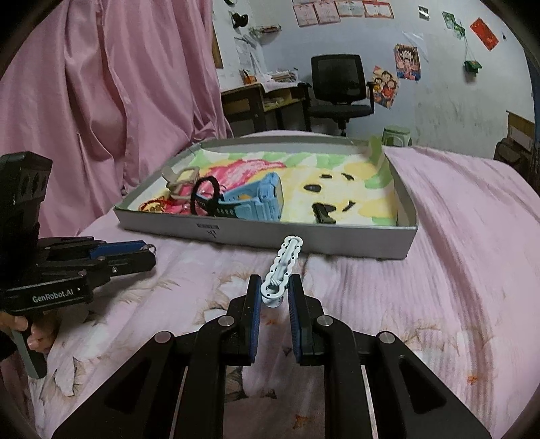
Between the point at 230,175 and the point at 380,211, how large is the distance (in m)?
0.220

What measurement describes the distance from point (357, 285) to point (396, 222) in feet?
0.293

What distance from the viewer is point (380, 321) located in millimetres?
109

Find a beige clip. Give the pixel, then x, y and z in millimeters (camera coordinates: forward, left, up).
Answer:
[177, 181], at (257, 128, 63)

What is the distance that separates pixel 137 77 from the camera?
1.757ft

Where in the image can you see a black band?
(203, 198)

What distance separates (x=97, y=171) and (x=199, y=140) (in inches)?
21.54

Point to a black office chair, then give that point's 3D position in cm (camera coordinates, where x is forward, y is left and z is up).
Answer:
[341,88], at (139.6, -58.9, 117.7)

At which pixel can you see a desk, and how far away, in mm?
(257, 101), 878 mm

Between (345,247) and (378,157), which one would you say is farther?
(378,157)

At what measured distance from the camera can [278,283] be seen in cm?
11.4

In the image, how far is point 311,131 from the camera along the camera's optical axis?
1921mm

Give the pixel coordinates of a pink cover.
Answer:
(473, 253)

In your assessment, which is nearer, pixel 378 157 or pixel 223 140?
pixel 378 157

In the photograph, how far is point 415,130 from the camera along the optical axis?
4.876 ft

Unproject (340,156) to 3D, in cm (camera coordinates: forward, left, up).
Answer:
(33.2, -11.9, 12.3)

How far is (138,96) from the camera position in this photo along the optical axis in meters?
0.574

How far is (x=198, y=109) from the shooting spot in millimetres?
843

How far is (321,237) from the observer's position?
15.8 centimetres

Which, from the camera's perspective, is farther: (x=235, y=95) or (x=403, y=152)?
(x=235, y=95)

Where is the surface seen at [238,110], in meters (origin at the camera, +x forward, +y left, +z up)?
(0.933, 0.172, 0.596)

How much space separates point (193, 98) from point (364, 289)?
1008 millimetres

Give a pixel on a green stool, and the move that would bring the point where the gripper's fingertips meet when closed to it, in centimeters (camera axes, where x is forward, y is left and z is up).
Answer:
[397,135], offset (126.6, -105.8, 81.3)
